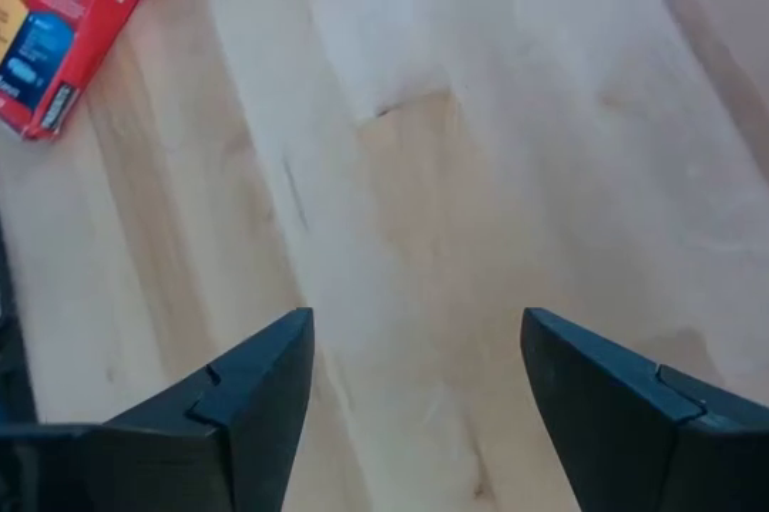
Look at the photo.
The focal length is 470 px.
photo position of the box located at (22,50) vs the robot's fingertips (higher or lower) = Higher.
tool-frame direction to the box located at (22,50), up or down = Up.
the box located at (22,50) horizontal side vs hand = Left.
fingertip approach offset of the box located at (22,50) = 150 mm.
